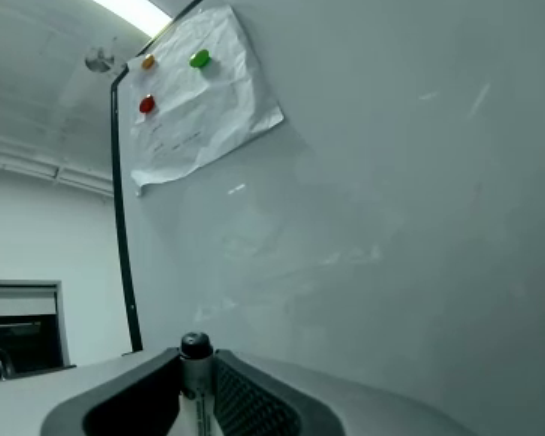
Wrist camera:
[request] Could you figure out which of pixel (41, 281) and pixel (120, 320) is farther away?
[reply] Pixel (120, 320).
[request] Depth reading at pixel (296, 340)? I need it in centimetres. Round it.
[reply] About 16 centimetres.
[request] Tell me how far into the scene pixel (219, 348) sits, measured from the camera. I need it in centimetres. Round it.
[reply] About 18 centimetres.
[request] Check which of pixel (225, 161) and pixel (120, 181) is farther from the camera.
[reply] Pixel (120, 181).
